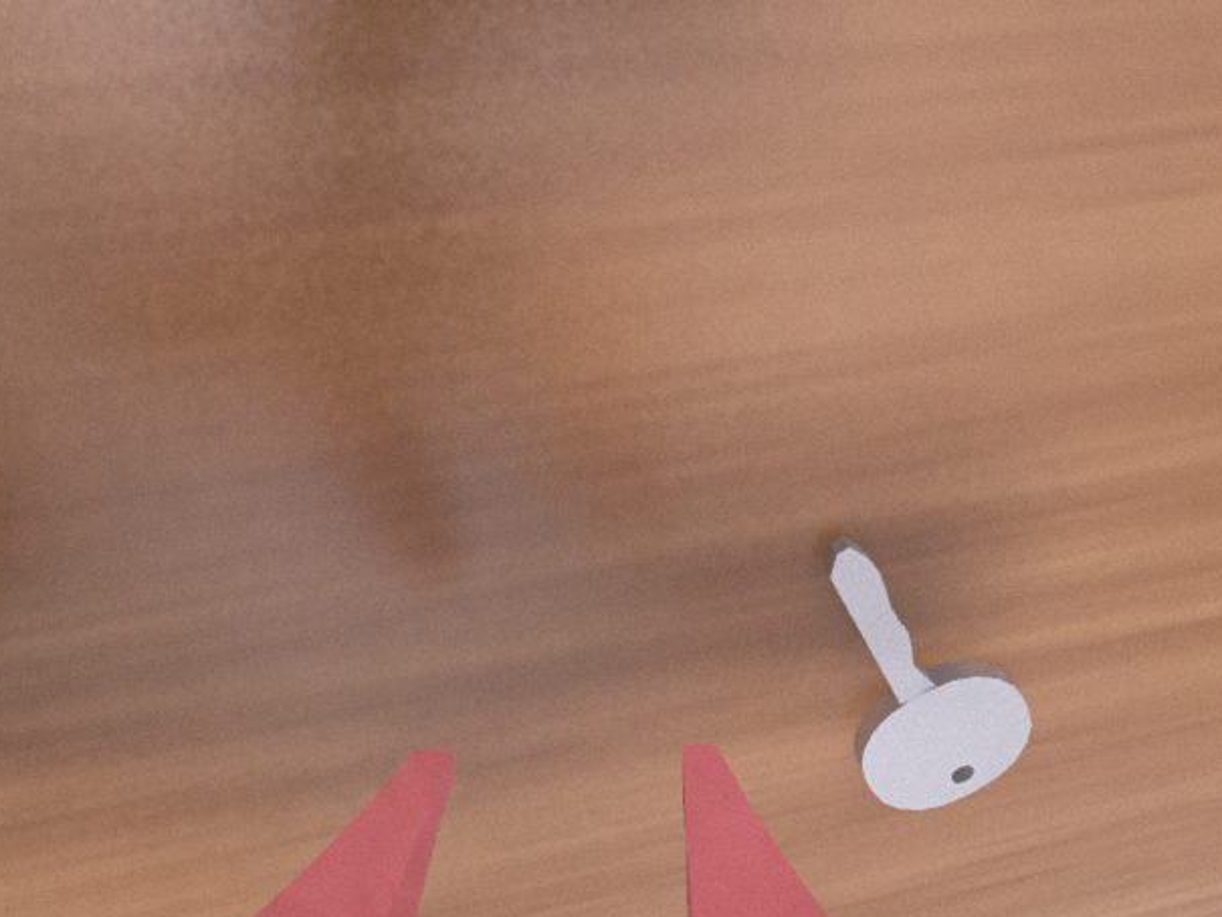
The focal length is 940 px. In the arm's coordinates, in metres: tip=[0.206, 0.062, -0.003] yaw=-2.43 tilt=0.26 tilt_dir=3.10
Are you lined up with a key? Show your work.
Key: at (924, 711)
Where the gripper would land: (550, 644)
Gap right in the image ~ 0.054 m
Gap up in the image ~ -0.020 m
Image right, in the arm's axes = (cos(yaw), sin(yaw)) = (cos(-2.43), sin(-2.43)) = (-0.757, -0.653)
Image up, in the arm's axes = (-sin(yaw), cos(yaw)) = (0.653, -0.757)
Move = gap right * image right + gap up * image up = 0.054 * (-0.757, -0.653) + (-0.020) * (0.653, -0.757) = (-0.054, -0.020) m
Goal = tip + move = (0.206, 0.062) + (-0.054, -0.020) = (0.152, 0.042) m
Distance to move = sqrt((-0.054)**2 + (-0.020)**2) = 0.058 m
Lined up (within 0.02 m)? 0.058 >= 0.02, so no
